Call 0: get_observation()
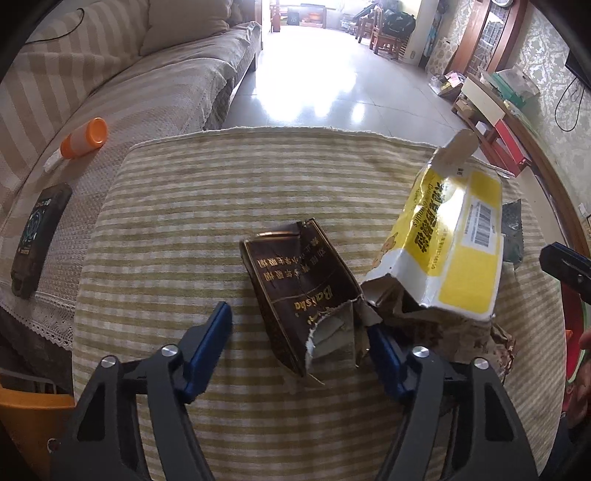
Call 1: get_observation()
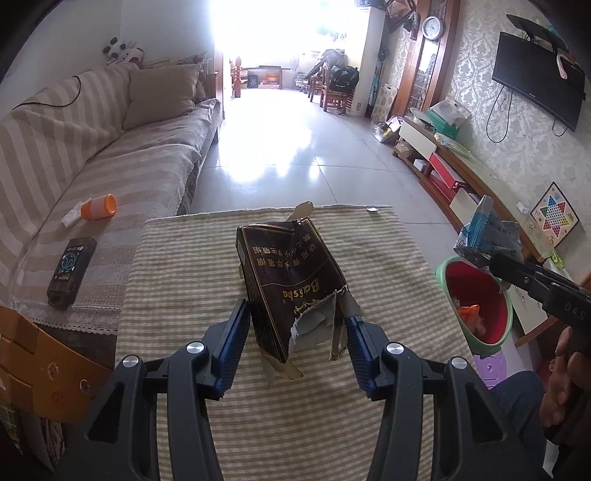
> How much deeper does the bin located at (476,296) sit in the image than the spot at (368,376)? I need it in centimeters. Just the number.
39.0
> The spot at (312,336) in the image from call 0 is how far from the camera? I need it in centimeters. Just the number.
9.6
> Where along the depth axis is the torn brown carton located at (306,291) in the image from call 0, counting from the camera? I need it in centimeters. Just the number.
10.6
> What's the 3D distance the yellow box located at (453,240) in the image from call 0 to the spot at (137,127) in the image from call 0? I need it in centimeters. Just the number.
46.0
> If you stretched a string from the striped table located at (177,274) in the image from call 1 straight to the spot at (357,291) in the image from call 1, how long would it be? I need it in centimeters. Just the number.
27.9
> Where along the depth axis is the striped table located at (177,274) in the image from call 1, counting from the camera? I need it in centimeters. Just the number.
31.8
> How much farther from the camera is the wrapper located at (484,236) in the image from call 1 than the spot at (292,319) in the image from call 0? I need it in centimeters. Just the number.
4.3
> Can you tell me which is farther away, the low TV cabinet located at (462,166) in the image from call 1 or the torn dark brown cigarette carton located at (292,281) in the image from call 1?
low TV cabinet
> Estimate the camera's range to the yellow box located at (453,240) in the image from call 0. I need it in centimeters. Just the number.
9.4
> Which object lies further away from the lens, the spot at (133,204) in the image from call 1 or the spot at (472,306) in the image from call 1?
spot at (133,204) in the image from call 1
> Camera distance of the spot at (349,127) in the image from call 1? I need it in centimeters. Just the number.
223.7
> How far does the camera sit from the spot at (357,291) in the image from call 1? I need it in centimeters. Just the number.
33.6
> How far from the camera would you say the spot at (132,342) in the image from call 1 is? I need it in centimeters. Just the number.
23.4
